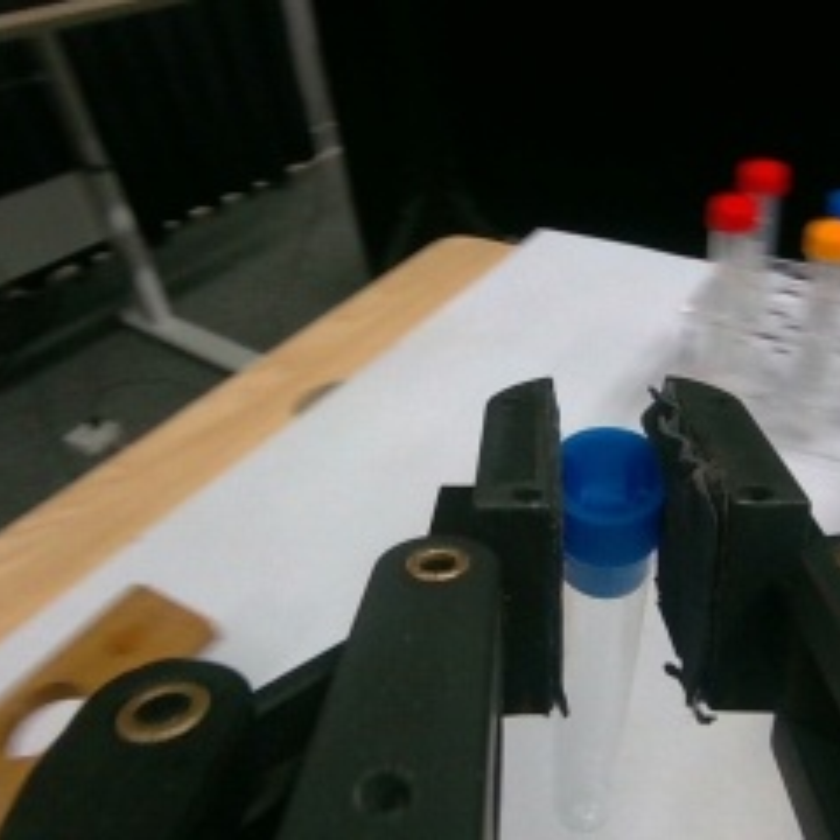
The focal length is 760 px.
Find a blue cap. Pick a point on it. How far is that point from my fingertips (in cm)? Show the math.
Where the fingertips would meet: at (605, 465), depth ≈ 11.2 cm
Blue cap: at (610, 463), depth ≈ 9.4 cm
Ahead = object depth − fingertip depth = 9.4 − 11.2 = -1.8 cm
Right of the fingertips ≈ -0.1 cm
Down from the fingertips ≈ -0.1 cm
Total distance = √(ahead² + right² + down²) = √((-1.8)² + (-0.1)² + (-0.1)²) = 1.8 cm
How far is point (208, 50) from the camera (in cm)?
211.9
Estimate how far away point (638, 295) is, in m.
0.54
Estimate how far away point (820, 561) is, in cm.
6.9
